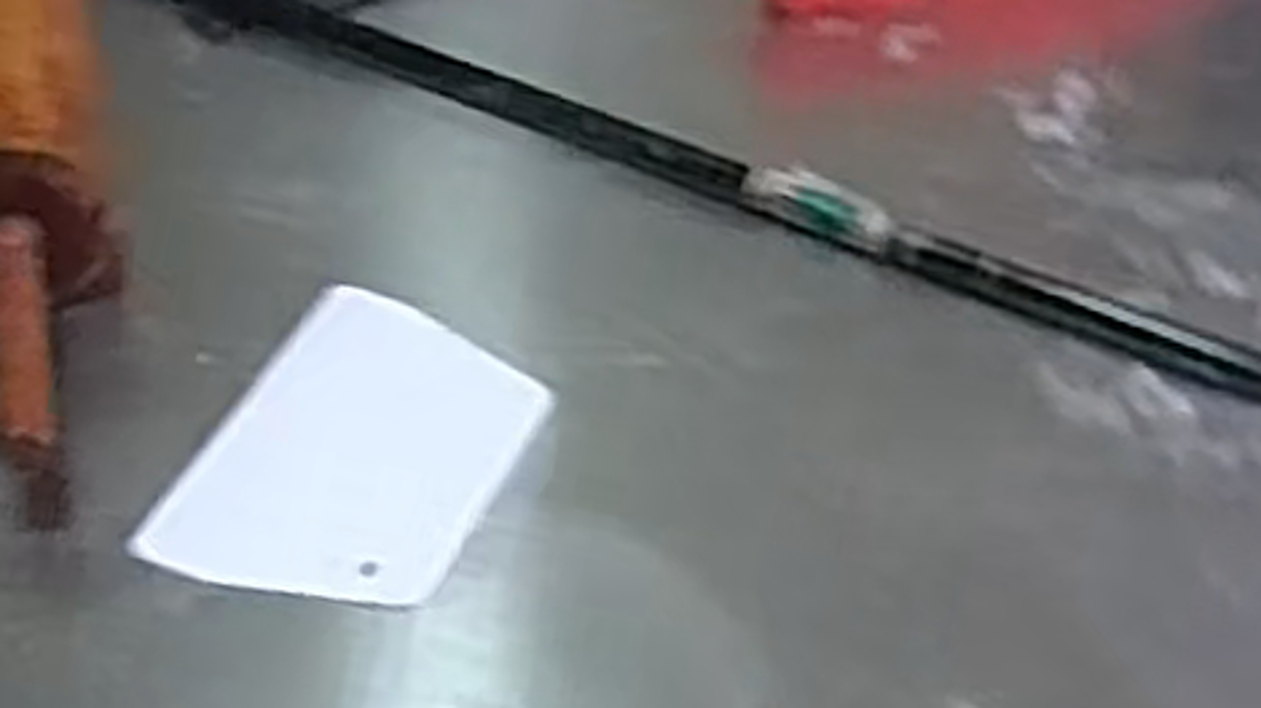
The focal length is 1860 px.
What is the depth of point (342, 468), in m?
0.68
